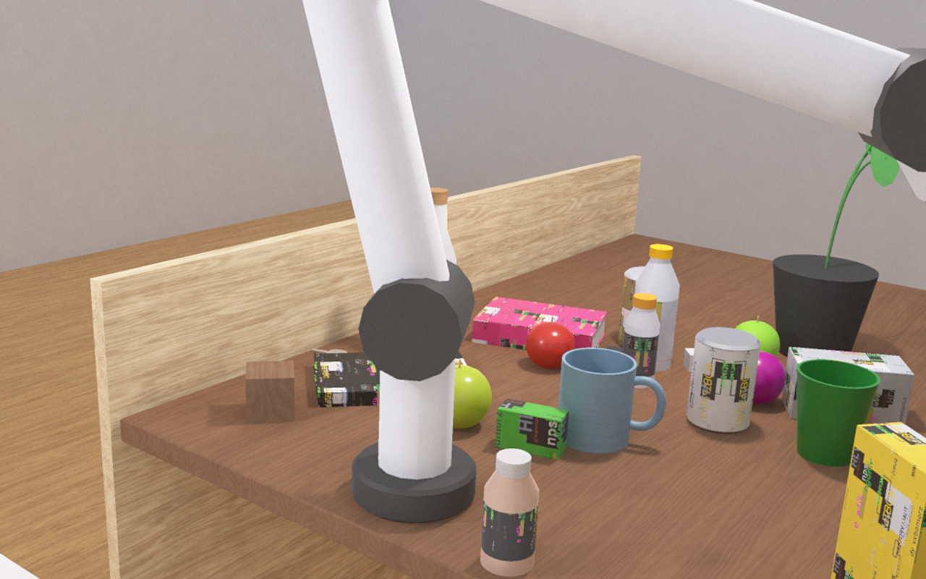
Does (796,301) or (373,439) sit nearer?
(373,439)

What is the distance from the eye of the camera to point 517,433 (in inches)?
43.38

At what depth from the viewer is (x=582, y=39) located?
4782 mm

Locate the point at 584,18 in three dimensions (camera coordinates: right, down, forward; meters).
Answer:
(0.100, -0.224, 0.829)

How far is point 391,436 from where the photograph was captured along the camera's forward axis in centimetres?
95.8

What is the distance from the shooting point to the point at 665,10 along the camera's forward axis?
813mm

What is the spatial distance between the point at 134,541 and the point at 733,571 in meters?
0.712

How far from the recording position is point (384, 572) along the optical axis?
1652 mm

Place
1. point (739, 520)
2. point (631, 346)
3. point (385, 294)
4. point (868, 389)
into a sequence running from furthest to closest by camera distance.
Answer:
point (631, 346)
point (868, 389)
point (739, 520)
point (385, 294)

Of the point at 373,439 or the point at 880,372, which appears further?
the point at 880,372

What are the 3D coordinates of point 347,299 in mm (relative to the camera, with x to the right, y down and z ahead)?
(-165, 14, 1434)

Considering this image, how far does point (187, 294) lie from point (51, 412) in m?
1.730

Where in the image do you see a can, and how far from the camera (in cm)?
(723, 380), 115.4 cm

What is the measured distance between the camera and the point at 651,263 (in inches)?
52.78

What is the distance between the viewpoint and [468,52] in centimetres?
518.1

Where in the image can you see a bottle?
(510,516)

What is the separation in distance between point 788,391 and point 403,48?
447.5 cm

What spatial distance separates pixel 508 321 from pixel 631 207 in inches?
30.73

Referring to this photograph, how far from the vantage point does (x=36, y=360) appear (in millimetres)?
3056
